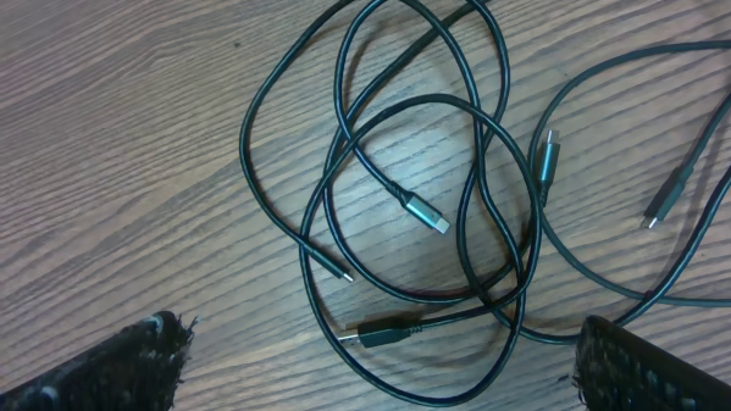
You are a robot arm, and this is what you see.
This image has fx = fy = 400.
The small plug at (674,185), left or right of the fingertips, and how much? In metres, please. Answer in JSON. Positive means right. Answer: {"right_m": 0.158}
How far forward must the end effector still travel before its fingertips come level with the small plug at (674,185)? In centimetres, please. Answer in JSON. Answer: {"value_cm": 12.8}
